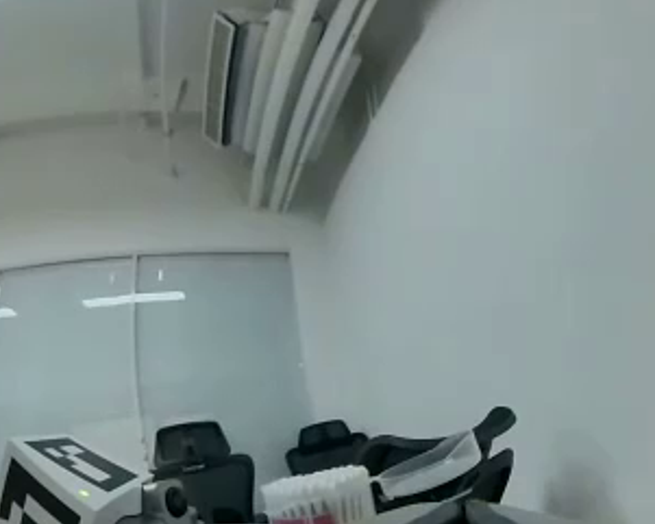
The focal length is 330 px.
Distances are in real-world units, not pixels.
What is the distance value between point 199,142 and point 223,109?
0.95 metres

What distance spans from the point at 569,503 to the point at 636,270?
2.225 feet

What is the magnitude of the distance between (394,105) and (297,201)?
1.40 metres

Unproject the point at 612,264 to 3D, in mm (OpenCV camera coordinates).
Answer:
(622, -27, 559)

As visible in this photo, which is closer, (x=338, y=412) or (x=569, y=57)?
(x=569, y=57)

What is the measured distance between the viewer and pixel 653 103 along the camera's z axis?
476 mm

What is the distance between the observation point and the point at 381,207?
178.8cm

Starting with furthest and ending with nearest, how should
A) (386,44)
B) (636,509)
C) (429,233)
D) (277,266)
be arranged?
1. (277,266)
2. (386,44)
3. (429,233)
4. (636,509)

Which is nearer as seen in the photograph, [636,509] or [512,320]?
[636,509]

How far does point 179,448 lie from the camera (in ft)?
4.74

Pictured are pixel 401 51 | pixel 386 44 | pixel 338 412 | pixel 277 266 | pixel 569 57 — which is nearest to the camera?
pixel 569 57

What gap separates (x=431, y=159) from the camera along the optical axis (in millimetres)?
1346

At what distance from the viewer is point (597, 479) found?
1.652 ft

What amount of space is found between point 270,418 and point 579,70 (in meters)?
2.41

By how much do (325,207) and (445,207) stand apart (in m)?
1.69

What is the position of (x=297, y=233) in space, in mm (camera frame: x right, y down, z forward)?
(-246, -227, 2834)

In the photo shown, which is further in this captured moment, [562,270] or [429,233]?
[429,233]

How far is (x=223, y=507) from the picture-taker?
4.481 feet

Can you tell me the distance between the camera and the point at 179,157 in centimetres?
285.1

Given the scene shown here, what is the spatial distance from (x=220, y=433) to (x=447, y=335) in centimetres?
120.2

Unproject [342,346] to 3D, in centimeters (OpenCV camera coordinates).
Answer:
(8.9, 59.1, 232.9)

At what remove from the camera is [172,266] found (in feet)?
8.20

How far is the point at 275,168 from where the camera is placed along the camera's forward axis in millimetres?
2561
